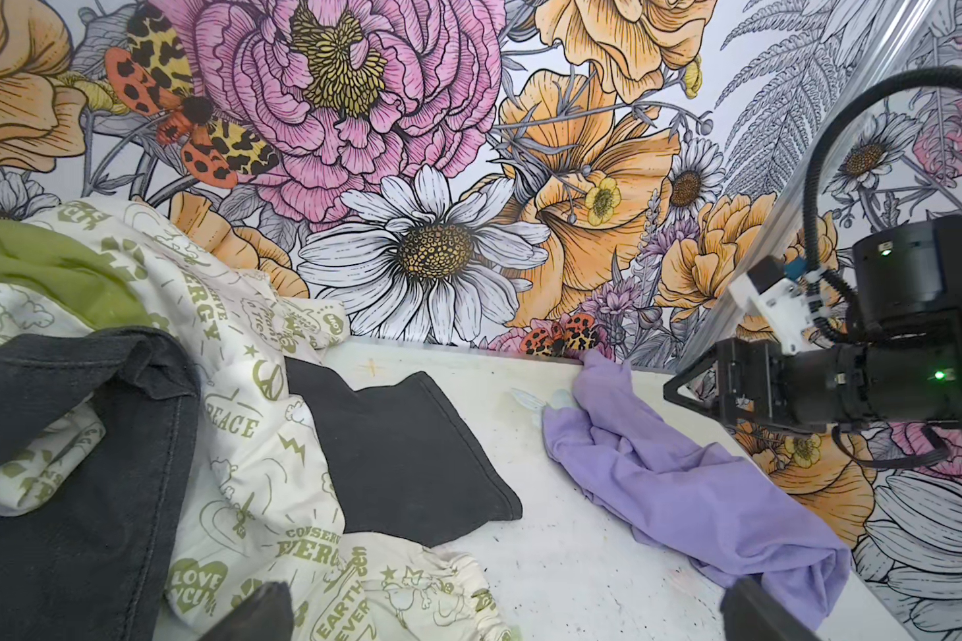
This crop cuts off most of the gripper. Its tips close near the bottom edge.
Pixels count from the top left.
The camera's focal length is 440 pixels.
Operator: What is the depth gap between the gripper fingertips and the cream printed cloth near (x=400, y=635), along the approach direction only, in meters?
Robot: approx. 0.139m
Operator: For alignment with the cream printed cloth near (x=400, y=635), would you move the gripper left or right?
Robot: left
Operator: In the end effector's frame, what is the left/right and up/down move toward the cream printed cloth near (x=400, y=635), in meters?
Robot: left by 0.076m, down by 0.221m
